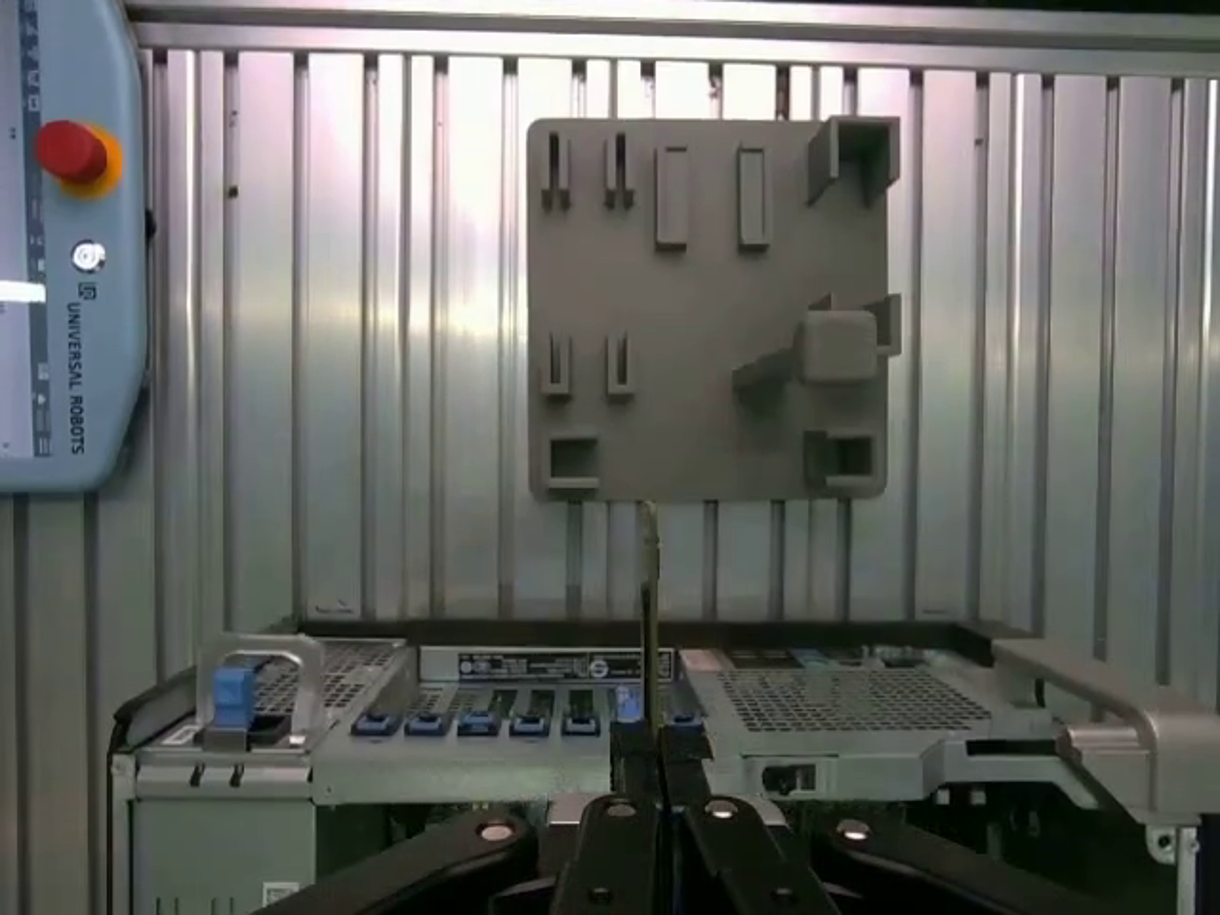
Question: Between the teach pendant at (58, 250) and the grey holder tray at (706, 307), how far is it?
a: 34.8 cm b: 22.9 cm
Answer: a

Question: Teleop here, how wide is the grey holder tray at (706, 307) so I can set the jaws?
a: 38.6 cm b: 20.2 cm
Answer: b

